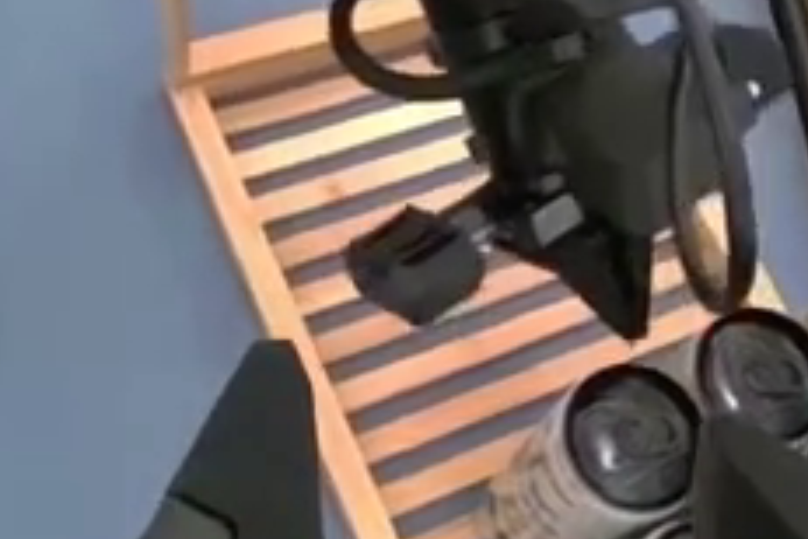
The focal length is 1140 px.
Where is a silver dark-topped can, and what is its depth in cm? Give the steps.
Position in the image: (589, 484)
Opposite edges: (552, 406), (620, 537)
Span in the image = √((620 − 552)² + (537 − 406)²) = 148 px
True span ≈ 5.3 cm
Distance from the camera = focal length × true span / span in the image = 1140 × 5.3 / 148 = 40.8 cm
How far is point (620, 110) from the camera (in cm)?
37.3
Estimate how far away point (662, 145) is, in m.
0.367
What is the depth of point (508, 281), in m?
0.588
